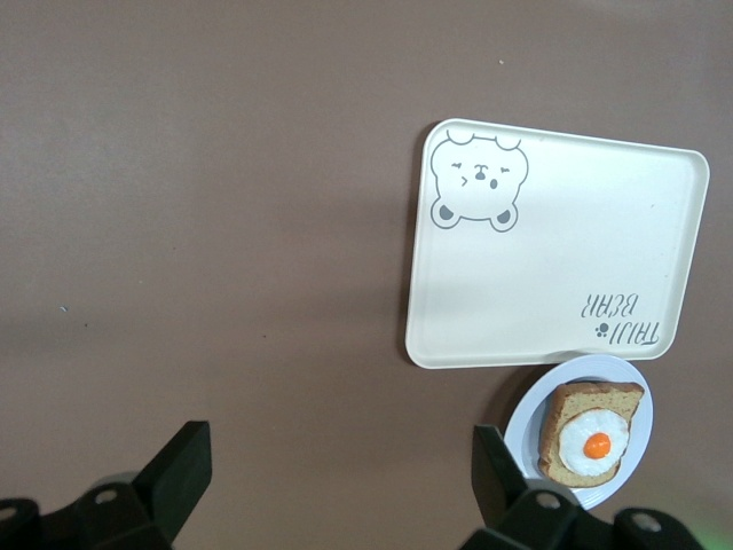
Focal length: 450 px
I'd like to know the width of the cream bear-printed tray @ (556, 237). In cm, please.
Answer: 26.6 cm.
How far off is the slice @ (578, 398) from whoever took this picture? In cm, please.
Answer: 51.5 cm.
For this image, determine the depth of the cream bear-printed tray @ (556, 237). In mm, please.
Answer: 513 mm.
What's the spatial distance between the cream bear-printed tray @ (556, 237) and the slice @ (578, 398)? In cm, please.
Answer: 18.9 cm.
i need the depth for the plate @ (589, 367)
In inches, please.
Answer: 20.8 in.
